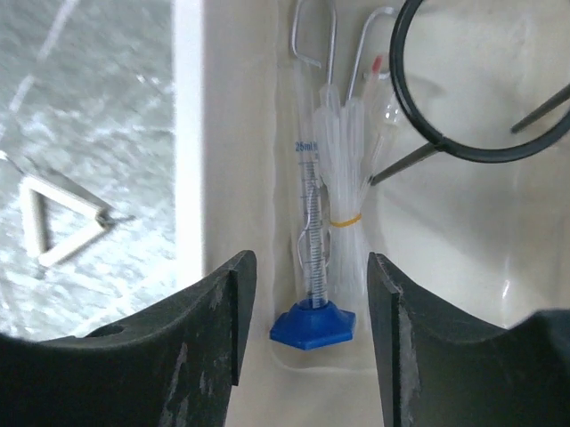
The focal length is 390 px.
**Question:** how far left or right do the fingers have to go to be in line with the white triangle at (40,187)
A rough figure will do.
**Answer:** left by 0.21 metres

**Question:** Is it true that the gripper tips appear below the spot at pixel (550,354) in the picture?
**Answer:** no

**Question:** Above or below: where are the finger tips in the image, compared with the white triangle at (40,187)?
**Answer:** below

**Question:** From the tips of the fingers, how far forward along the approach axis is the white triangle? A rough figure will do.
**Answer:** 0.11 metres

